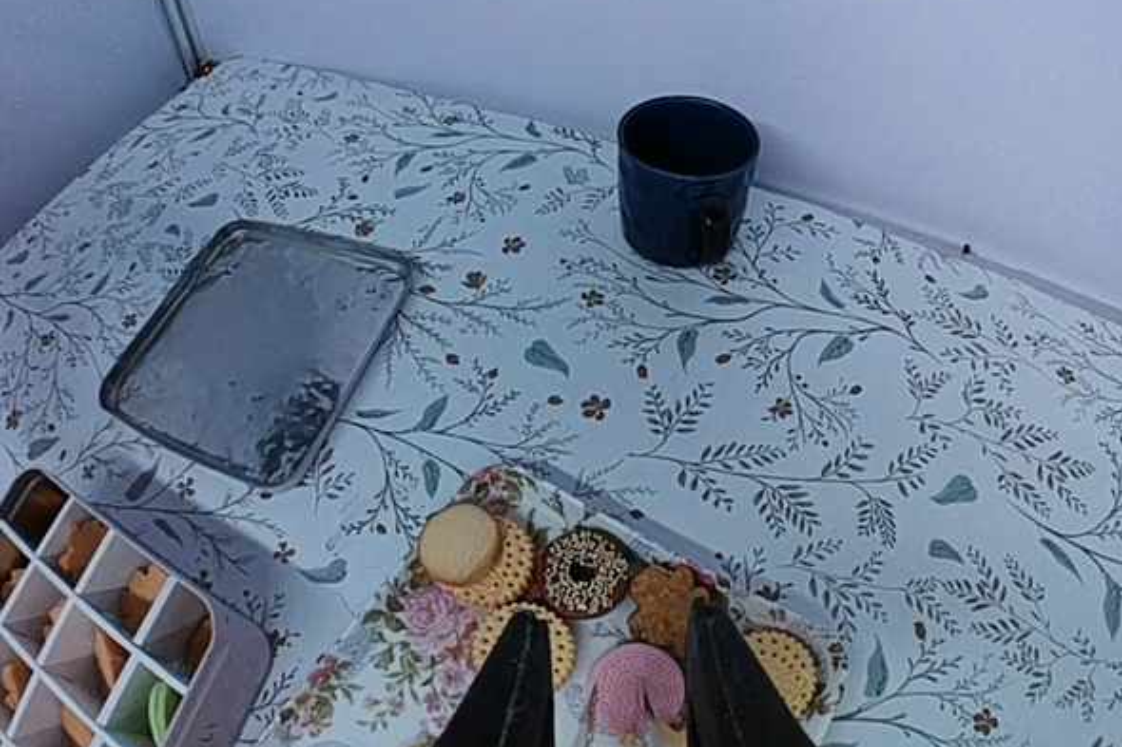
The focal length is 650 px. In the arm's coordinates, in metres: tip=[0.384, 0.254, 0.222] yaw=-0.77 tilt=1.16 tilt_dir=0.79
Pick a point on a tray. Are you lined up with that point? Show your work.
Tray: pixel (238, 375)
Where the gripper would land if it went straight down: (612, 725)
Offset right in the image ≈ -0.238 m
Offset up in the image ≈ 0.190 m
Image right, in the arm's axes = (cos(yaw), sin(yaw)) = (cos(-0.77), sin(-0.77)) = (0.718, -0.696)
Image up, in the arm's axes = (-sin(yaw), cos(yaw)) = (0.696, 0.718)
Move = offset right × image right + offset up × image up = -0.238 × (0.718, -0.696) + 0.190 × (0.696, 0.718) = (-0.039, 0.302) m
New position = tip + move = (0.384, 0.254) + (-0.039, 0.302) = (0.345, 0.556) m
Length of the move = √((-0.039)² + 0.302²) = 0.305 m
Lined up (within 0.02 m)? 0.305 ≥ 0.02, so no
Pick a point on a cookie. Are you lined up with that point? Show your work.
Cookie: pixel (584, 563)
Where the gripper would land if it went straight down: (612, 725)
Offset right in the image ≈ -0.012 m
Offset up in the image ≈ 0.077 m
Image right, in the arm's axes = (cos(yaw), sin(yaw)) = (cos(-0.77), sin(-0.77)) = (0.718, -0.696)
Image up, in the arm's axes = (-sin(yaw), cos(yaw)) = (0.696, 0.718)
Move = offset right × image right + offset up × image up = -0.012 × (0.718, -0.696) + 0.077 × (0.696, 0.718) = (0.045, 0.064) m
New position = tip + move = (0.384, 0.254) + (0.045, 0.064) = (0.429, 0.318) m
Length of the move = √(0.045² + 0.064²) = 0.078 m
Lined up (within 0.02 m)? 0.078 ≥ 0.02, so no
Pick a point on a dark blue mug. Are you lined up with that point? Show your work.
Dark blue mug: pixel (687, 147)
Where the gripper would land if it went straight down: (612, 725)
Offset right in the image ≈ 0.057 m
Offset up in the image ≈ 0.348 m
Image right, in the arm's axes = (cos(yaw), sin(yaw)) = (cos(-0.77), sin(-0.77)) = (0.718, -0.696)
Image up, in the arm's axes = (-sin(yaw), cos(yaw)) = (0.696, 0.718)
Move = offset right × image right + offset up × image up = 0.057 × (0.718, -0.696) + 0.348 × (0.696, 0.718) = (0.283, 0.210) m
New position = tip + move = (0.384, 0.254) + (0.283, 0.210) = (0.667, 0.464) m
Length of the move = √(0.283² + 0.210²) = 0.352 m
Lined up (within 0.02 m)? 0.352 ≥ 0.02, so no
